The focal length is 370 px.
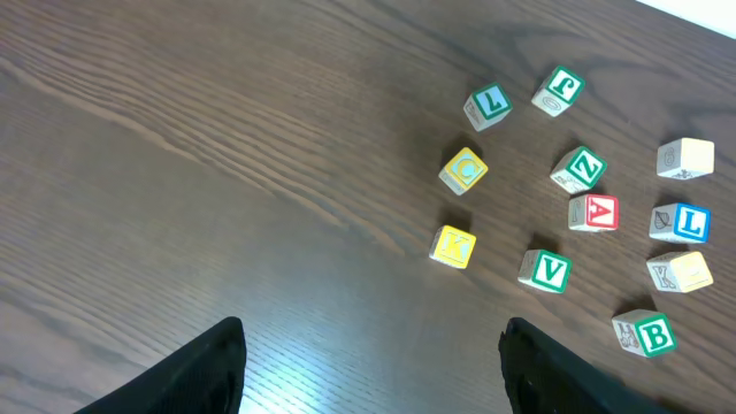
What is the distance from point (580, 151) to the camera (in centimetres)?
34.1

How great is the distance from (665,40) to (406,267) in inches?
14.36

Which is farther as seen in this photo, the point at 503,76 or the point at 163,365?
the point at 503,76

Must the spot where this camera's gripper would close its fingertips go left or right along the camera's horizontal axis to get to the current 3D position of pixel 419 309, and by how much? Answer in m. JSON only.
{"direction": "right", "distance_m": 0.046}

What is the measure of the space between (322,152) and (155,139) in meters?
0.167

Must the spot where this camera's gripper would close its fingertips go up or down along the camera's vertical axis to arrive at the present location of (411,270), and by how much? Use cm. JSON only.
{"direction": "down", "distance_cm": 2.6}

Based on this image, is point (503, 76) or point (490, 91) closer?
point (490, 91)

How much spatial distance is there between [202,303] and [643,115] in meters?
0.473

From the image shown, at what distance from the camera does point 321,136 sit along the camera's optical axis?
1.218 ft

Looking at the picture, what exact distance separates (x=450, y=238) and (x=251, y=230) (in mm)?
186

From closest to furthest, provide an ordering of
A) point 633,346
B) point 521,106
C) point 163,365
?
point 163,365 < point 633,346 < point 521,106

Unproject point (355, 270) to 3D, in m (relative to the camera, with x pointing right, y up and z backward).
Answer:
(-0.014, -0.059, -0.352)

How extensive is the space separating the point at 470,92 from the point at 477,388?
28.4 cm

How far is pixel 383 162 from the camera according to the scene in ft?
1.207

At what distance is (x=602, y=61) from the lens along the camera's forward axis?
0.387 m

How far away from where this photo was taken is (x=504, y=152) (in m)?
0.371

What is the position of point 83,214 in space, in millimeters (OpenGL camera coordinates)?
(-278, -7, -357)

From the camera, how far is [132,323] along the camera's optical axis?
0.342 meters

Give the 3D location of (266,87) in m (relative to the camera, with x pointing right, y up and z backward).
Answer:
(-0.107, 0.121, -0.379)

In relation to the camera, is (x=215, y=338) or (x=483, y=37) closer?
(x=215, y=338)

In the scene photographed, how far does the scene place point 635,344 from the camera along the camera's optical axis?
0.322 metres

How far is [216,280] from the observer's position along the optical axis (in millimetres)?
349

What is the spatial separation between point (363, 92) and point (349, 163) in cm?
7.6

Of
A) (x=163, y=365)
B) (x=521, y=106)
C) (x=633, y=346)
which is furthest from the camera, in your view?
(x=521, y=106)

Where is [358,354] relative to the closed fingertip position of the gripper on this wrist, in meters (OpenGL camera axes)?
(-0.011, -0.101, -0.245)

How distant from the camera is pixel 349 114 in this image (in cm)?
37.5

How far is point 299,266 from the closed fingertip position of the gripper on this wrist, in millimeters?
266
